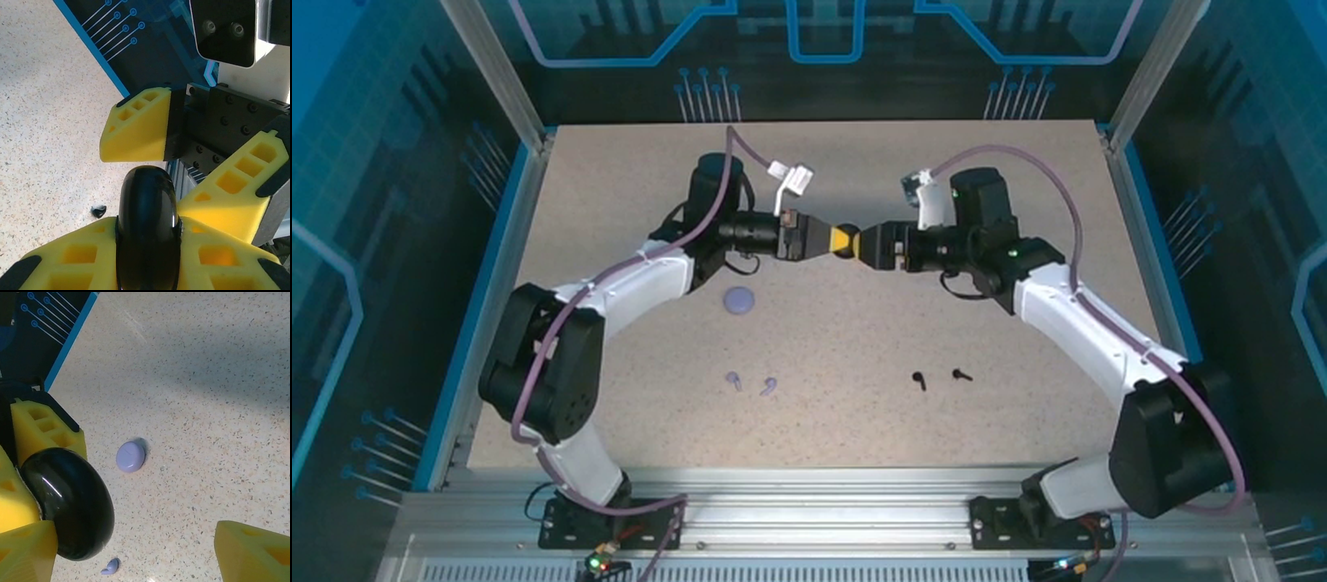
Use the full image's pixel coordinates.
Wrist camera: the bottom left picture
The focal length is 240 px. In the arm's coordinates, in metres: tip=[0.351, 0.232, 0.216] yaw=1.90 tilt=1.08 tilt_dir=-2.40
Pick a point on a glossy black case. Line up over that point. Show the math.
Glossy black case: pixel (72, 502)
Where the gripper would land: (259, 553)
Gap right in the image ≈ -0.011 m
Gap up in the image ≈ 0.008 m
Image right, in the arm's axes = (cos(yaw), sin(yaw)) = (cos(1.90), sin(1.90)) = (-0.323, 0.946)
Image up, in the arm's axes = (-sin(yaw), cos(yaw)) = (-0.946, -0.323)
Move = gap right × image right + gap up × image up = -0.011 × (-0.323, 0.946) + 0.008 × (-0.946, -0.323) = (-0.004, -0.013) m
Goal = tip + move = (0.351, 0.232) + (-0.004, -0.013) = (0.347, 0.219) m
Length of the move = √((-0.004)² + (-0.013)²) = 0.014 m
Lined up to begin with (within 0.02 m)? 0.014 < 0.02, so yes
